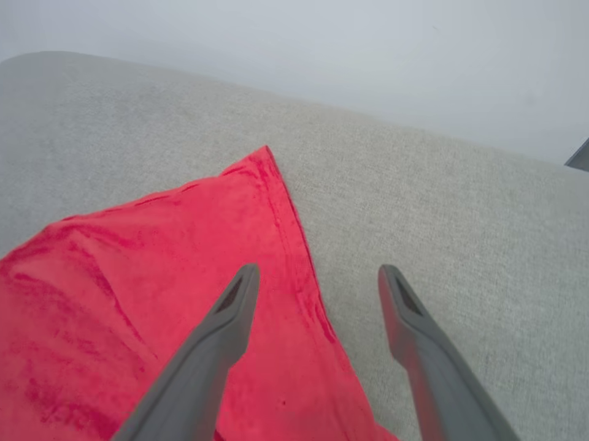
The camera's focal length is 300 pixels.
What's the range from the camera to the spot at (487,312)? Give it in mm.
It's about 220 mm away.
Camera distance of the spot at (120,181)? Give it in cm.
Approximately 31.5 cm.
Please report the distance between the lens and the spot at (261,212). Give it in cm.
I'd say 27.9 cm.
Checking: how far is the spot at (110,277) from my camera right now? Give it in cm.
The depth is 25.4 cm.
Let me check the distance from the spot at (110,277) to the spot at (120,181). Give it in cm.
Roughly 10.8 cm in a straight line.
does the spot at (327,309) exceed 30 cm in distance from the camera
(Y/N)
N.
